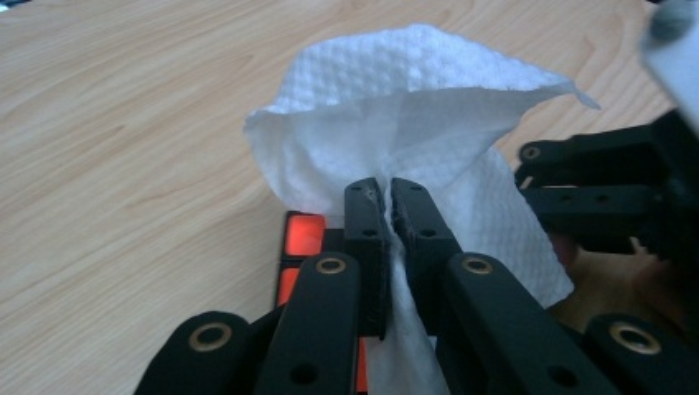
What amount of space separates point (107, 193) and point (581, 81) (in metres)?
0.302

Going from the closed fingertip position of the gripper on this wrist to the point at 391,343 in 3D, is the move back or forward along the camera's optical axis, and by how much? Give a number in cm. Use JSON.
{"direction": "back", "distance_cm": 3.6}

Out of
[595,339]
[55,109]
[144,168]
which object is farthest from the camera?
[55,109]

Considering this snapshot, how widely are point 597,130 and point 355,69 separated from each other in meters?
0.193

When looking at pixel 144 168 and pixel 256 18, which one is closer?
pixel 144 168

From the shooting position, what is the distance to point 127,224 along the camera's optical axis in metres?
0.179

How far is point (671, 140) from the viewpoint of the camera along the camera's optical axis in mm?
93

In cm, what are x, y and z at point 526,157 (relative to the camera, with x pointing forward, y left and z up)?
(12.1, -6.0, 1.4)

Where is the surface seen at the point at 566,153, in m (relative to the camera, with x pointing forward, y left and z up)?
(0.108, -0.066, 0.013)

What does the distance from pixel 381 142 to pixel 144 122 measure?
179 millimetres

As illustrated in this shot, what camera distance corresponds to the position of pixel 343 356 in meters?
0.050

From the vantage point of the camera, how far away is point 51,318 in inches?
6.02

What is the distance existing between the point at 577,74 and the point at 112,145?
0.305 metres

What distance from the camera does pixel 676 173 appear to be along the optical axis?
9.9 centimetres

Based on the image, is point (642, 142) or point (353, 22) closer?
point (642, 142)

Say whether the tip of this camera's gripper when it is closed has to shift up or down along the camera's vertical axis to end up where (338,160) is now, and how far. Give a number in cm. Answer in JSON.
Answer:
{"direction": "up", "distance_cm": 1.9}

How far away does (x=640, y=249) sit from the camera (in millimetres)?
174

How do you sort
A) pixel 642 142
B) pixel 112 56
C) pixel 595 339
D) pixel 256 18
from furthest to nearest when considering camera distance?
pixel 256 18 → pixel 112 56 → pixel 642 142 → pixel 595 339

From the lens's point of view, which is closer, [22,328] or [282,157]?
[282,157]

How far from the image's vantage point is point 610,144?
10.0 cm

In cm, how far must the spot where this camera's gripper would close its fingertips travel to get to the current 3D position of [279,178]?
3.8

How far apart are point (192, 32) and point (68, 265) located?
0.625 ft

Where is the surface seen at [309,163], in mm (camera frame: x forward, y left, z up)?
(114, 13, 11)

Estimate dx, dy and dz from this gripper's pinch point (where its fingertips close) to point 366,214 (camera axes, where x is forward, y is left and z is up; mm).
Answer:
(-28, 5, 3)

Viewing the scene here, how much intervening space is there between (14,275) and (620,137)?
0.803 ft

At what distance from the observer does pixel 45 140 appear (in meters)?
0.210

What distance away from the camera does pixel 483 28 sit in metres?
0.278
